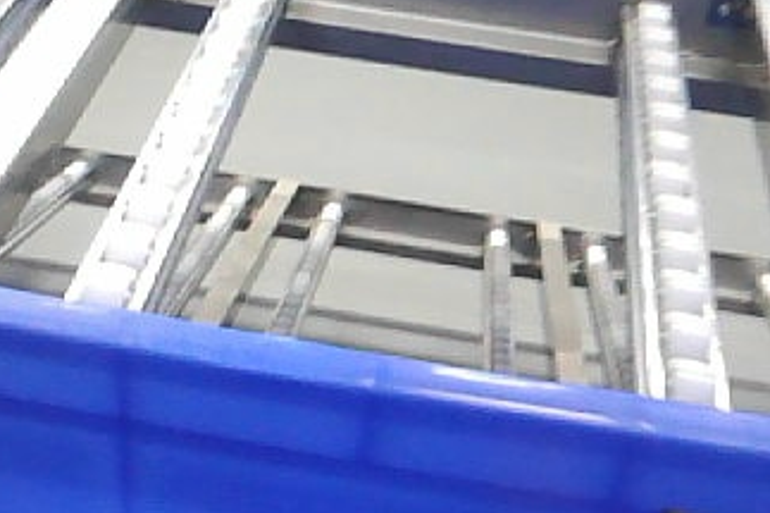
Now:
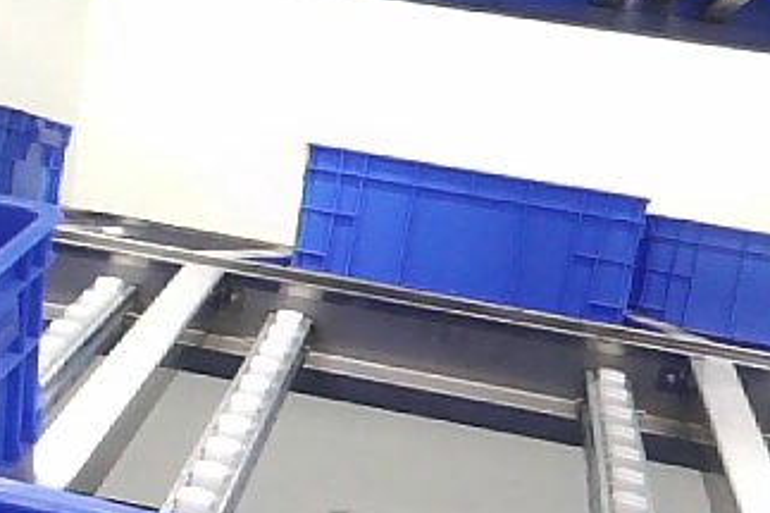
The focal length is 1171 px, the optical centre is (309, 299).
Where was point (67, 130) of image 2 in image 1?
out of view
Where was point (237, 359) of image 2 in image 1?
[204, 11]
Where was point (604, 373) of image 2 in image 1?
[644, 8]
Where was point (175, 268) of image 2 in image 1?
out of view
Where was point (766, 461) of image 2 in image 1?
out of view
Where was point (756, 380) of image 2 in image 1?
out of view
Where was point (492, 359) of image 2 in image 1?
out of view
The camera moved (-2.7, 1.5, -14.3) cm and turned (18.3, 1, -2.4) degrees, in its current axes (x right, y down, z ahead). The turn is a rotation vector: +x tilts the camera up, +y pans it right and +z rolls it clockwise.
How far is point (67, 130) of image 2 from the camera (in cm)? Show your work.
In image 1: out of view, so can't triangulate
Depth by eye ≈ 217.1 cm
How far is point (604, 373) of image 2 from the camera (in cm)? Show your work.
In image 1: (644, 8)
Lens distortion: small
Corrected for the turn = (644, 8) rotated by (-18.3, -1, 2.4) degrees = (618, 402)
Parallax in y = 402 − 373 = 29 px
Pixels from centre = 402 − 299 = 103 px
Depth = (focal length × move down − pixels from centre × move ahead) ÷ parallax = (1171 × 1.5 − 103 × (-14.3)) ÷ 29 = (1756.5 − (-1472.9)) ÷ 29 = 3229.4 ÷ 29 = 111.4 cm
